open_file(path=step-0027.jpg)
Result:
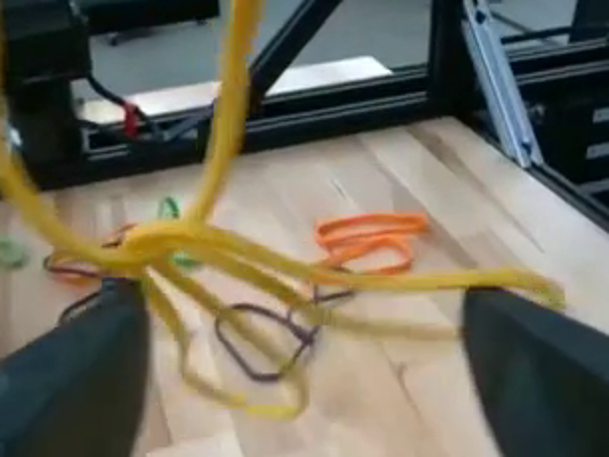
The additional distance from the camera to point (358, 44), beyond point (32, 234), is 246.8 cm.
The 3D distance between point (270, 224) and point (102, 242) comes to 12.0 cm.
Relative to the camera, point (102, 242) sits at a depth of 45.0 cm.
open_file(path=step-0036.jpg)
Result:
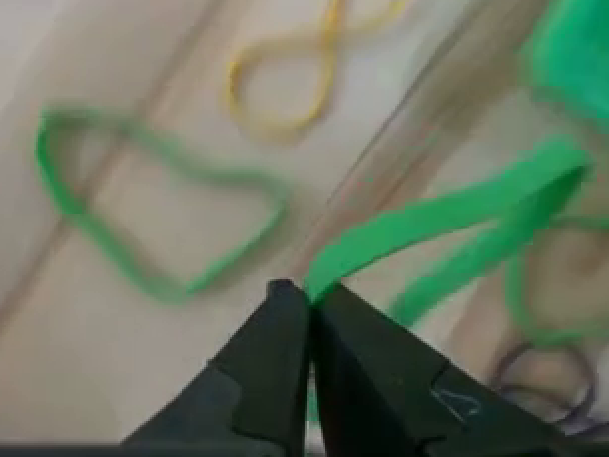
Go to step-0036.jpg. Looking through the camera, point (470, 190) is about 17.7 cm away.
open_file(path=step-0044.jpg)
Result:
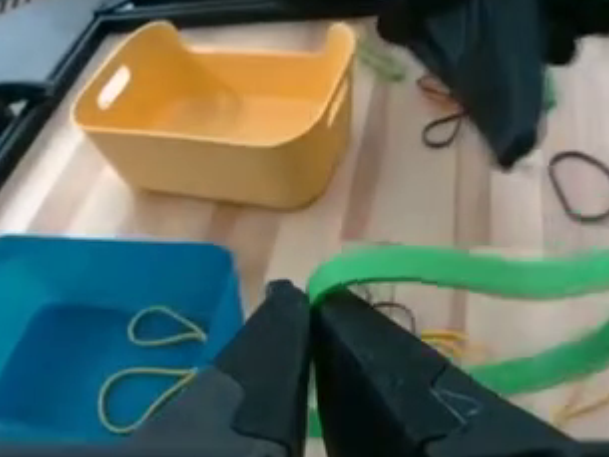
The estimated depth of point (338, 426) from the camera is 8.7 cm.
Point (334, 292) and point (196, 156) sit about 36.1 cm from each other.
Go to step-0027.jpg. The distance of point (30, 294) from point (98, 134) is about 18.9 cm.
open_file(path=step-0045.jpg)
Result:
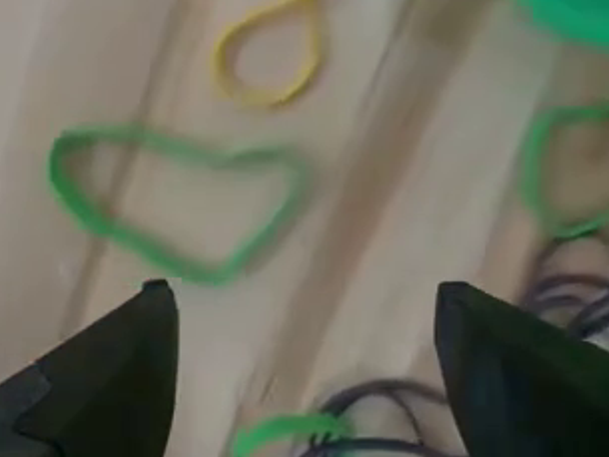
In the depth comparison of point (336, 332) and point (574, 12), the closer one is point (574, 12).
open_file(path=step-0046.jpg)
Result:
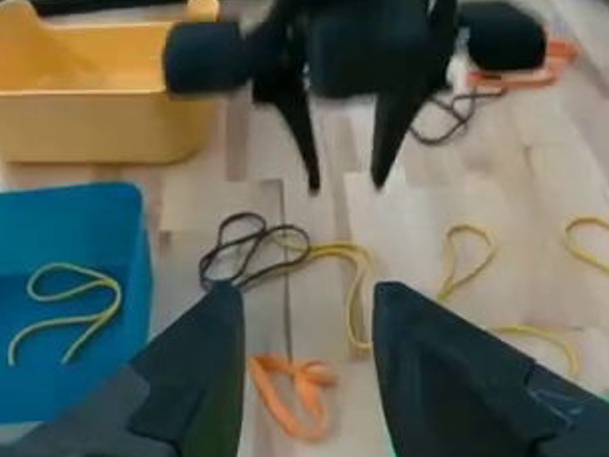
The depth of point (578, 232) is 42.9 cm.
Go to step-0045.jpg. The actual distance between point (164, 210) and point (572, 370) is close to 12.6 cm.
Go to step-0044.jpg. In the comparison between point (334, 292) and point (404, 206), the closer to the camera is point (334, 292).
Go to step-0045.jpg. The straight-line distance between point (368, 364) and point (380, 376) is 0.6 cm.
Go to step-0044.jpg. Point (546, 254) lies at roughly 41.6 cm from the camera.
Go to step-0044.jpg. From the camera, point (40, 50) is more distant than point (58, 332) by 200.1 cm.
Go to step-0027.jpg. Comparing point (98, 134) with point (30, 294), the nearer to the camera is point (30, 294).
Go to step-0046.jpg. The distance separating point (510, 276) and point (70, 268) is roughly 27.9 cm.
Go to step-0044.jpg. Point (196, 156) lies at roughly 44.9 cm from the camera.
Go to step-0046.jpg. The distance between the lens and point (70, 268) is 41.8 cm.
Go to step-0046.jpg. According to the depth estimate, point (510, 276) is 40.8 cm from the camera.
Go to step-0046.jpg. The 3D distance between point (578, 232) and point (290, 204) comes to 18.8 cm.
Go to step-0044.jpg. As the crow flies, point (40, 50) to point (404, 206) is 237.1 cm.
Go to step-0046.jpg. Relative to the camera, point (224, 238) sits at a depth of 43.7 cm.
